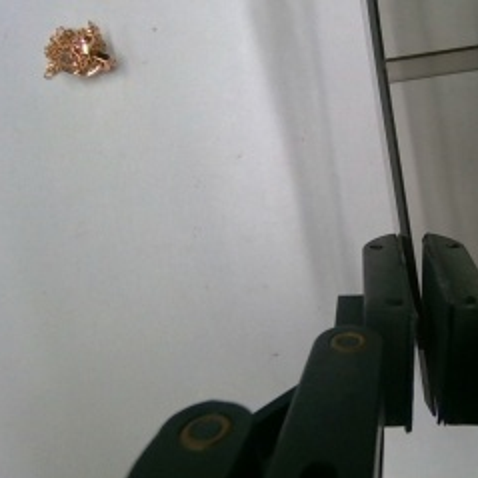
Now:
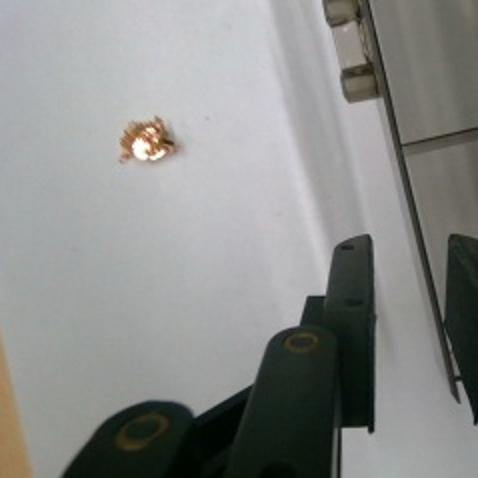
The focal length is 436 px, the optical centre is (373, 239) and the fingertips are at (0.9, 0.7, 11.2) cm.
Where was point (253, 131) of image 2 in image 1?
[210, 49]
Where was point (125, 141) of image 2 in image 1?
[50, 51]
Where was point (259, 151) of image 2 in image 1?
[217, 75]
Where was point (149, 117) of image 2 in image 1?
[81, 23]
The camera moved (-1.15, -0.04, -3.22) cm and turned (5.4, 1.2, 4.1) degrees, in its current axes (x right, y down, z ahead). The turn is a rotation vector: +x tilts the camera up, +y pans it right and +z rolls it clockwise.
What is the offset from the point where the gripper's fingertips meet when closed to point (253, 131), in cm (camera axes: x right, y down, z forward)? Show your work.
Same point in image 1: (210, 49)
Lens distortion: small
Without the rotation = (210, 49) rotated by (-5.4, -1.2, -4.1) degrees = (194, 107)
Shift in x = 194 - 253 = -59 px
Pixels from centre = 194 - 373 = -179 px
Depth = (focal length · move right - pixels from centre · move ahead) / shift = (436 · (-1.15) - (-179) · (-3.22)) / (-59) = (-501.4 - 576.38) / (-59) = -1077.78 / (-59) = 18.3 cm
Right of the camera = (x - centre x) · depth / focal length = (253 - 373) · 18.3 / 436 = -5.0 cm
Down from the camera = (y - centre y) · depth / focal length = (131 - 239) · 18.3 / 436 = -4.5 cm
Offset = (right, down, depth) - fingertips = (-5.0, -4.5, 18.3) - (0.9, 0.7, 11.2) = (-5.9, -5.2, 7.1) cm
Would the fingertips close on that exact spot? no
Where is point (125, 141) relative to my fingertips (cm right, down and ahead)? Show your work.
Same point in image 1: (50, 51)
Lens distortion: small
Without the rotation = (50, 51) rotated by (-5.4, -1.2, -4.1) degrees = (36, 118)
Shift in x = 36 - 125 = -89 px
Pixels from centre = 36 - 373 = -337 px
Depth = (focal length · move right - pixels from centre · move ahead) / shift = (436 · (-1.15) - (-337) · (-3.22)) / (-89) = (-501.4 - 1085.14) / (-89) = -1586.54 / (-89) = 17.8 cm
Right of the camera = (x - centre x) · depth / focal length = (125 - 373) · 17.8 / 436 = -10.1 cm
Down from the camera = (y - centre y) · depth / focal length = (141 - 239) · 17.8 / 436 = -4.0 cm
Offset = (right, down, depth) - fingertips = (-10.1, -4.0, 17.8) - (0.9, 0.7, 11.2) = (-11.0, -4.7, 6.6) cm
Would the fingertips close on that exact spot? no
